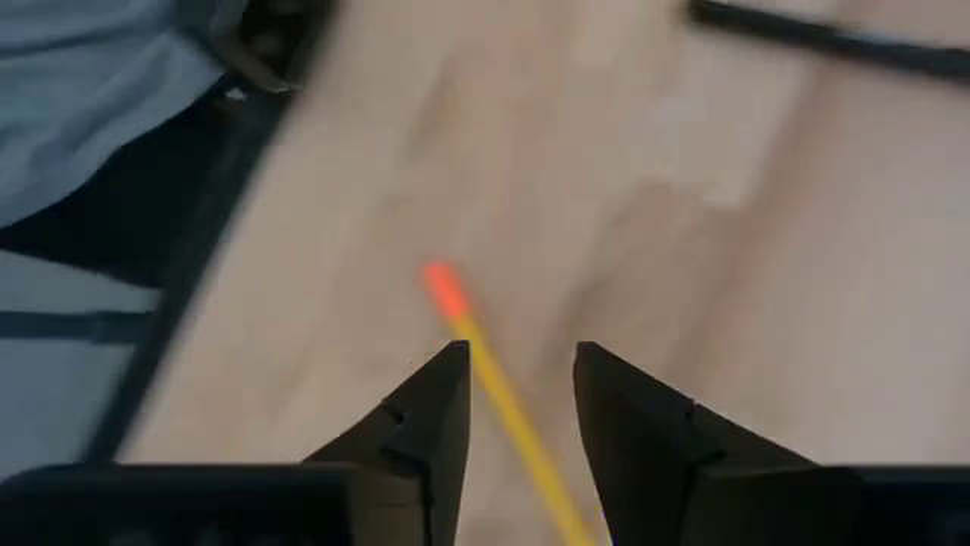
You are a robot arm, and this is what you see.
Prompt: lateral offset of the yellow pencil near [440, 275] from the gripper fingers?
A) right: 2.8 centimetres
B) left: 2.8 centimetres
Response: B)

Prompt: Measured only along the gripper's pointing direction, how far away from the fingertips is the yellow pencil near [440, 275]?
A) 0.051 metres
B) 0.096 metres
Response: B)

